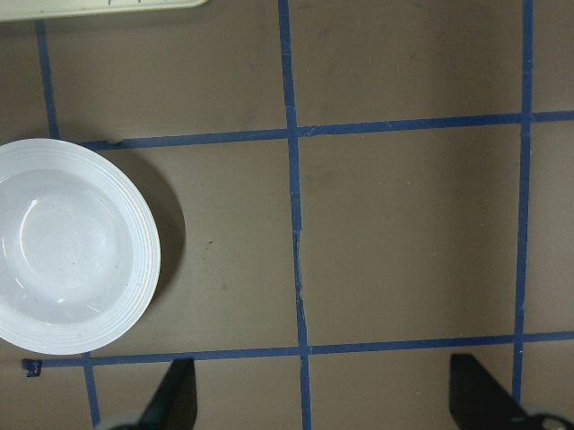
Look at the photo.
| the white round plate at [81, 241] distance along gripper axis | 28 cm |
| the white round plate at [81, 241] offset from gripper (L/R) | 23 cm to the left |
